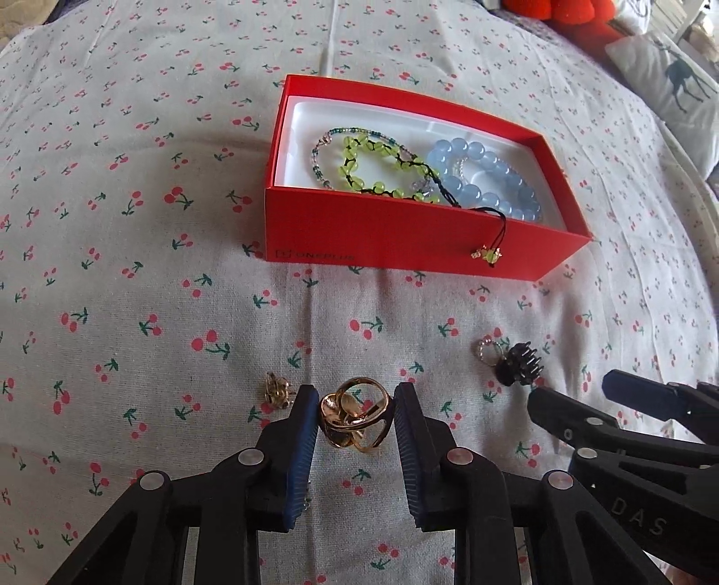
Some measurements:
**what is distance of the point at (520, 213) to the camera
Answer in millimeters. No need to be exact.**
I'd estimate 169 mm.

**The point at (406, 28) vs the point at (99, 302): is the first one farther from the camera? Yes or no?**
Yes

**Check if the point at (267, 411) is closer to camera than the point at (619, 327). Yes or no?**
Yes

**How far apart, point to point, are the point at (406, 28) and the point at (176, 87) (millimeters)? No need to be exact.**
That's roughly 263 mm.

